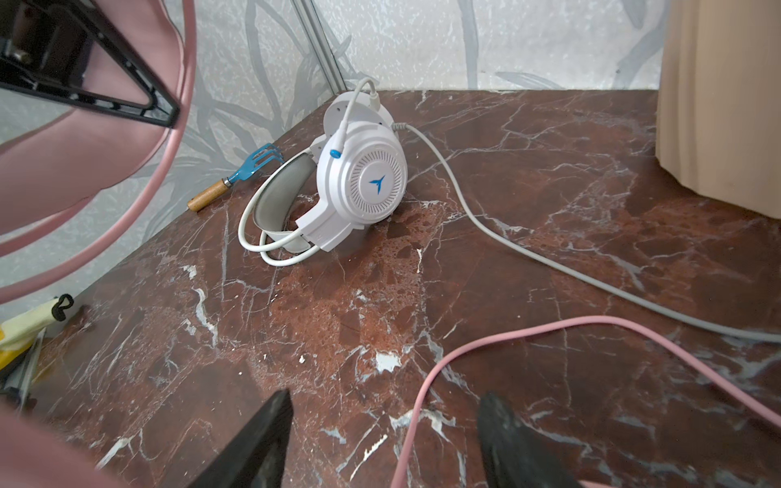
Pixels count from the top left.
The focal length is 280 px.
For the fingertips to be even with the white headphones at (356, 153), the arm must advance 7.6 inches.
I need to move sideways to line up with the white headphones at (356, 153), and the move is 0.7 inches left.
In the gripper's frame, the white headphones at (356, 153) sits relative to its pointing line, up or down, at 1.8 inches up.
